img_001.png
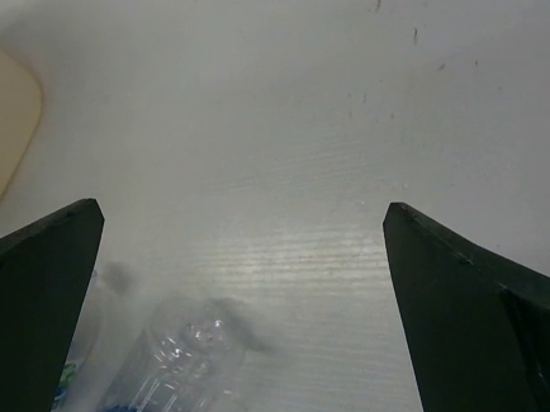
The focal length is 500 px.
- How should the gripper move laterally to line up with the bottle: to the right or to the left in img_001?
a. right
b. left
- b. left
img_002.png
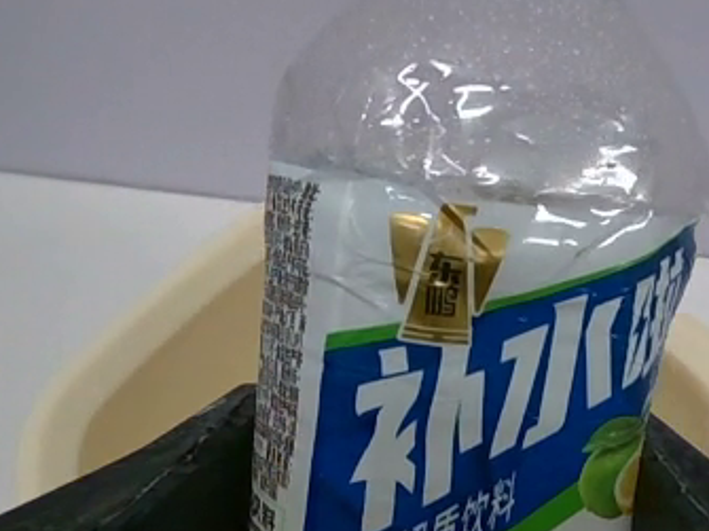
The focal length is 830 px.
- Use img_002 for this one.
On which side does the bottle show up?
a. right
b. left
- a. right
